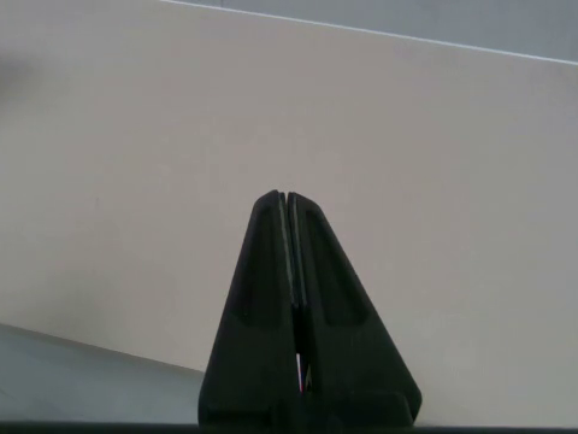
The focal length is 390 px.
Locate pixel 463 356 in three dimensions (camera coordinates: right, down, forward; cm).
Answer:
(13.3, 10.7, 31.5)

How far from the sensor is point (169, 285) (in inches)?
12.84

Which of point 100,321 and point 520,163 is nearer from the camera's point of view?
point 100,321

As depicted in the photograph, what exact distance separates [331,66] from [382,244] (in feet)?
1.017

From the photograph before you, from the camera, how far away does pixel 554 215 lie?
425 millimetres

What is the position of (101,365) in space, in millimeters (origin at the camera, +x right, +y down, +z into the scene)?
(-157, 125, 317)

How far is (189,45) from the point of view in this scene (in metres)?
0.595

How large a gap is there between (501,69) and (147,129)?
51.4cm

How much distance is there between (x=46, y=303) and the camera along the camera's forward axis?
0.301m

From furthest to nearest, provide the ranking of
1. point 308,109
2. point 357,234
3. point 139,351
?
point 308,109 → point 357,234 → point 139,351

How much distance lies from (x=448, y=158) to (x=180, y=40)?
428 mm

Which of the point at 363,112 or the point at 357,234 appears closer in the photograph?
the point at 357,234

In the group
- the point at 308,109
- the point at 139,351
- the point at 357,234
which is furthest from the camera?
the point at 308,109

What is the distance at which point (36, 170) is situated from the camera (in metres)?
0.388

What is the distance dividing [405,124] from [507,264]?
8.27 inches

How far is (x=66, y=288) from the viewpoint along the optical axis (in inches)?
12.29

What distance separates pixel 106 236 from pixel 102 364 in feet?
0.363

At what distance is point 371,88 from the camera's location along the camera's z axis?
1.796ft

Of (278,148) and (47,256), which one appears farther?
(278,148)

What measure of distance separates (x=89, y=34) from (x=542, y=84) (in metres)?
0.667

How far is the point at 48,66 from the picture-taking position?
0.510 m

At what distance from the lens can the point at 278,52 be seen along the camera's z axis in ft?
1.951

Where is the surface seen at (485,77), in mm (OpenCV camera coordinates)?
(280, -200, 589)
